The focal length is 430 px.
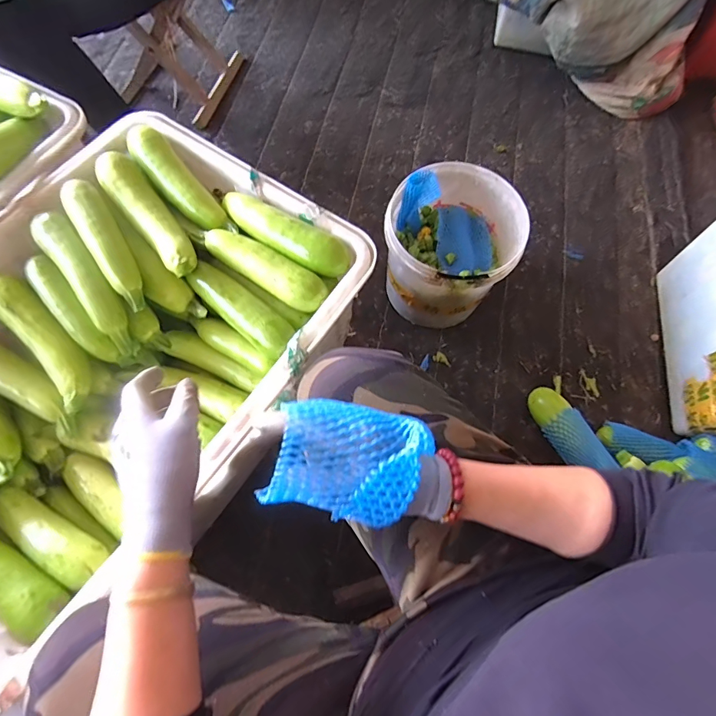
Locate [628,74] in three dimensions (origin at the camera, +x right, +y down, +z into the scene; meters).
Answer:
(0.769, -0.808, 1.221)

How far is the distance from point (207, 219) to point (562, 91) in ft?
3.998

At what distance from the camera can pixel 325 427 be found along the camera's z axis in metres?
0.344

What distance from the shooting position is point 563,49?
1.208 metres

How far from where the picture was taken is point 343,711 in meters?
0.407

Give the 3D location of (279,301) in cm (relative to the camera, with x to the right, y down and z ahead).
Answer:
(-11.7, -8.4, 63.7)

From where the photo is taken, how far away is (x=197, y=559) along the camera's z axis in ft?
2.470

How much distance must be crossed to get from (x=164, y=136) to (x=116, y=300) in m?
0.290

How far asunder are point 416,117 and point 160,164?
84.1 cm

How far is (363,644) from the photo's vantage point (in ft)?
1.537

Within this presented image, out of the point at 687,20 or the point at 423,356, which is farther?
the point at 687,20

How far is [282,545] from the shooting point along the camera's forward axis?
786mm

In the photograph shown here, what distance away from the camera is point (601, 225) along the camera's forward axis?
1076 mm

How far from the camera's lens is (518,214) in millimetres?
812

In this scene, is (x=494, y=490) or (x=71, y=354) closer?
(x=494, y=490)

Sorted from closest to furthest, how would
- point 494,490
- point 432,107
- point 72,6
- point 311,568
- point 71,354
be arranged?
point 494,490, point 71,354, point 311,568, point 72,6, point 432,107

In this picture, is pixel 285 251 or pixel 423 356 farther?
pixel 423 356

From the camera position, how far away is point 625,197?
45.07 inches

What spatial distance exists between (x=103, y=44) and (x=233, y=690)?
1.677 m

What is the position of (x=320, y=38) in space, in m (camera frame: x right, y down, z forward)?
(-0.118, -1.011, 1.355)

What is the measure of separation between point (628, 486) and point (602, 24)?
1258 mm

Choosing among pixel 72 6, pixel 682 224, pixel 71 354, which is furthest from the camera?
pixel 682 224

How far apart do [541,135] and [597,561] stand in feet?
3.907
